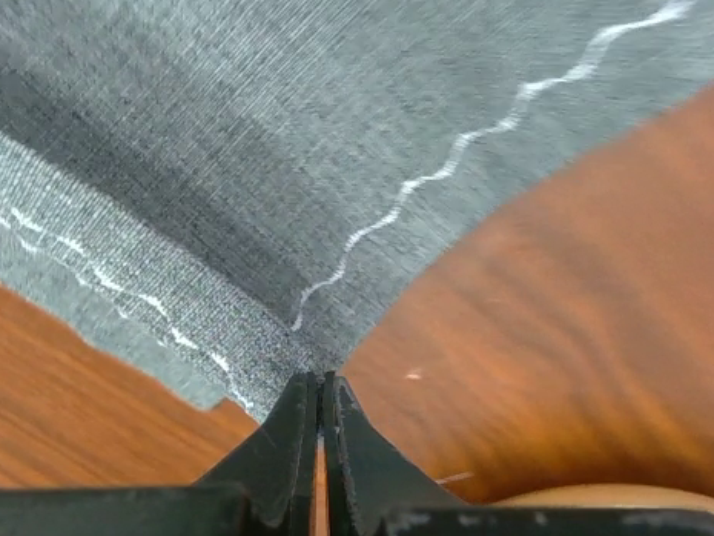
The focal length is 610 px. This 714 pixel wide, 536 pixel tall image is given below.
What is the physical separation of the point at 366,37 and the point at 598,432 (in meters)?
0.173

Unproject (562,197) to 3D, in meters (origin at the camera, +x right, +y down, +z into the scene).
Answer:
(0.063, -0.021, 0.191)

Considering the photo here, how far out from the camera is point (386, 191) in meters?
0.194

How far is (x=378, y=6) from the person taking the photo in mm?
168

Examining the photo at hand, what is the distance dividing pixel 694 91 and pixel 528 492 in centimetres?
17.1

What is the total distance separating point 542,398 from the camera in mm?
233

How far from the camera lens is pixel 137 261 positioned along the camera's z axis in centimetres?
19.9

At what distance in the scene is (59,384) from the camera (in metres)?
0.243

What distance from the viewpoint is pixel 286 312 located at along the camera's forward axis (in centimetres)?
20.2

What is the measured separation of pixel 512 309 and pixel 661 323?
0.052m

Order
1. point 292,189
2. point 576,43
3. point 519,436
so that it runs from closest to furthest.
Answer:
point 576,43 → point 292,189 → point 519,436

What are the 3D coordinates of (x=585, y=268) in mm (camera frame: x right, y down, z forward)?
(75, 0, 203)

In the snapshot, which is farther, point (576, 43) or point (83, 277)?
point (83, 277)

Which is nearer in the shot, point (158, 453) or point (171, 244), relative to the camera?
point (171, 244)

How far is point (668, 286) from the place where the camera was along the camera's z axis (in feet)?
0.672

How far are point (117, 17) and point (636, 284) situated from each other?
181 mm

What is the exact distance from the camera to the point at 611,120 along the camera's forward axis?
0.180 metres

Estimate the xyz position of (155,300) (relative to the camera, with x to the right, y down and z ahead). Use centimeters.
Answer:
(-6.9, 1.1, 20.5)

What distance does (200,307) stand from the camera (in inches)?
7.92

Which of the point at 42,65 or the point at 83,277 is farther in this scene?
the point at 83,277

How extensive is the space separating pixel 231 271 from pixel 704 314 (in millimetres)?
161

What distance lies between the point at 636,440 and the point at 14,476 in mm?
282

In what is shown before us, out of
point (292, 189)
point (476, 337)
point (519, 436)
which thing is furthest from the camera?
point (519, 436)
